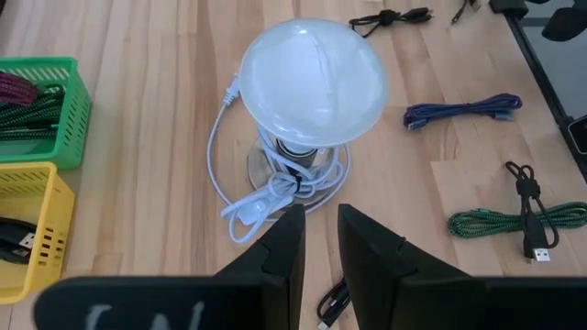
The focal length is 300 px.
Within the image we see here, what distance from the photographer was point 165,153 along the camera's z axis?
33.1 centimetres

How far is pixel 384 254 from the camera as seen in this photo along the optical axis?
0.223ft

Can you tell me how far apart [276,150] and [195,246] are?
129 millimetres

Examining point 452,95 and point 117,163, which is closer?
point 117,163

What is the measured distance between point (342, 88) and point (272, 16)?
0.989 ft

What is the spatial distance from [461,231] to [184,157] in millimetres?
312

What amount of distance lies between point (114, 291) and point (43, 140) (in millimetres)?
377

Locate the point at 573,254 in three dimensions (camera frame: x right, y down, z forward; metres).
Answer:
(0.308, 0.096, 0.326)

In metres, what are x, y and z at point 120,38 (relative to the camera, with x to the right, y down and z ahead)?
(-0.229, -0.169, 0.385)

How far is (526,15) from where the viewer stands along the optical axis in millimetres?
471

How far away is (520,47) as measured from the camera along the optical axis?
442 mm

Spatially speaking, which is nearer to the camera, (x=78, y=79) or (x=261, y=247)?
(x=261, y=247)

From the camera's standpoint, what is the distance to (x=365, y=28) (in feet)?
1.402

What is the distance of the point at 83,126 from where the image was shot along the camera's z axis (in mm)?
323

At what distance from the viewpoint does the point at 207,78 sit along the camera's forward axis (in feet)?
1.224

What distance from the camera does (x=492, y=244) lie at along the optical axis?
323 mm

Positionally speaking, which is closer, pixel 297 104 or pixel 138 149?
pixel 297 104

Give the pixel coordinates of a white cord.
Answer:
[241, 198]
